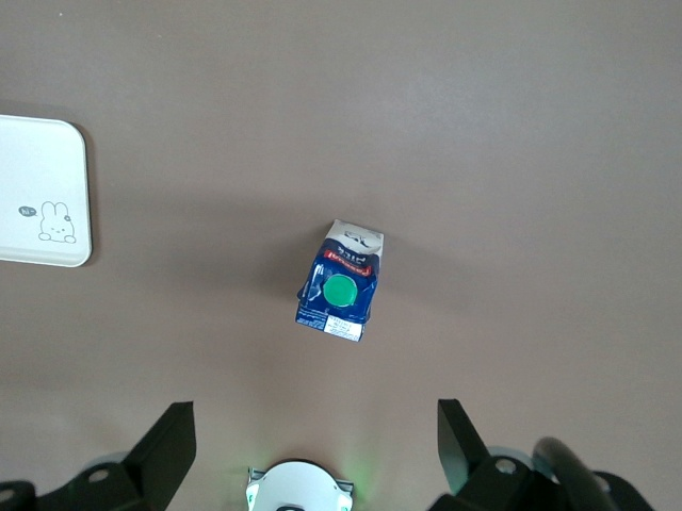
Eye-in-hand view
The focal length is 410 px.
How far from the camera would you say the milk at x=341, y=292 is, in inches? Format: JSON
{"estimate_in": 16.5}
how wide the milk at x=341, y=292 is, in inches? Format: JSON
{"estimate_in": 2.8}
